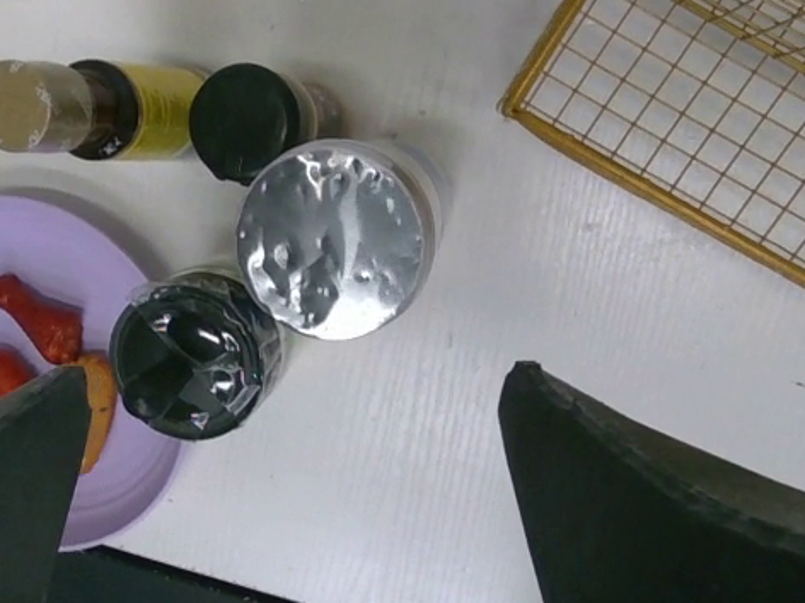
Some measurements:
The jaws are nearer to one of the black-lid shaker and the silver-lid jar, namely the silver-lid jar.
